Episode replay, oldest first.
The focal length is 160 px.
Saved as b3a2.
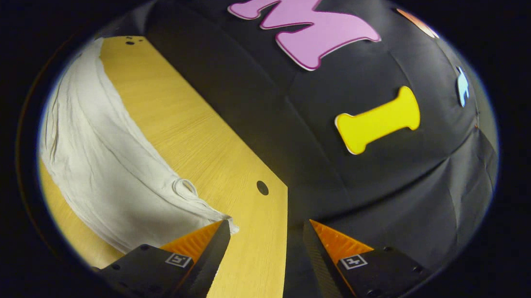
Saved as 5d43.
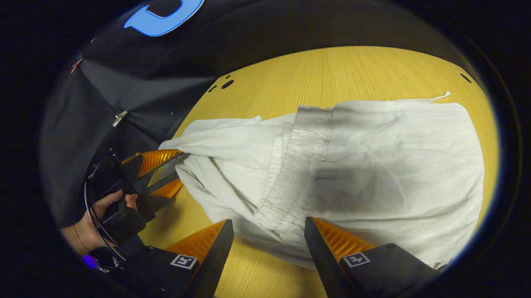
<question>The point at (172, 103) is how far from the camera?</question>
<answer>0.580 meters</answer>
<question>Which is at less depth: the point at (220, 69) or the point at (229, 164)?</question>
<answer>the point at (229, 164)</answer>
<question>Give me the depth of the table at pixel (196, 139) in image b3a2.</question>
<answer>0.352 meters</answer>
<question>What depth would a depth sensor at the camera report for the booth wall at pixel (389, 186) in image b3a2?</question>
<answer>0.435 meters</answer>
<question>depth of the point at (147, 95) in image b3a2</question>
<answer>0.289 meters</answer>
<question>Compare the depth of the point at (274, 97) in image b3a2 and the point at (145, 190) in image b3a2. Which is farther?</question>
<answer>the point at (274, 97) in image b3a2</answer>
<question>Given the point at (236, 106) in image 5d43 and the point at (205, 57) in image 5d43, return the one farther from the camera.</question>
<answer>the point at (205, 57) in image 5d43</answer>
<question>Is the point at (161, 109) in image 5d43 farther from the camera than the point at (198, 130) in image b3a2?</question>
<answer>yes</answer>
